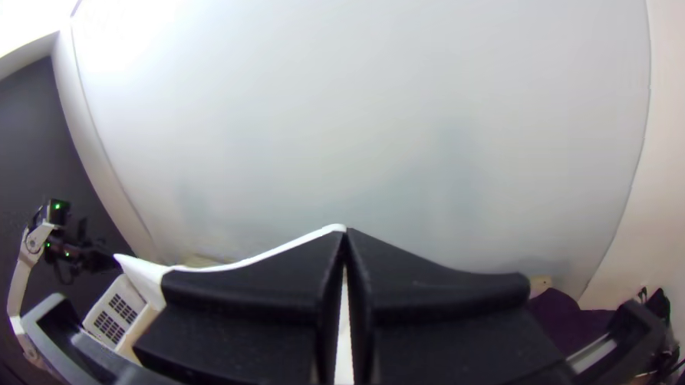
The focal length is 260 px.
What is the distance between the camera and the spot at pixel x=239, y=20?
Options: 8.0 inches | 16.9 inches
16.9 inches
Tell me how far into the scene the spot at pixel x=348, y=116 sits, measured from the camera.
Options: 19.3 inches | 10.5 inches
19.3 inches
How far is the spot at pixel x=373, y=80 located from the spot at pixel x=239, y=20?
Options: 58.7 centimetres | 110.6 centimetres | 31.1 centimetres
31.1 centimetres
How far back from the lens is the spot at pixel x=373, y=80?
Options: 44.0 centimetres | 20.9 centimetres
44.0 centimetres
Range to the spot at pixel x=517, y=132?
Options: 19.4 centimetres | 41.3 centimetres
41.3 centimetres
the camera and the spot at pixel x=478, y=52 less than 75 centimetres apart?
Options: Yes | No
Yes
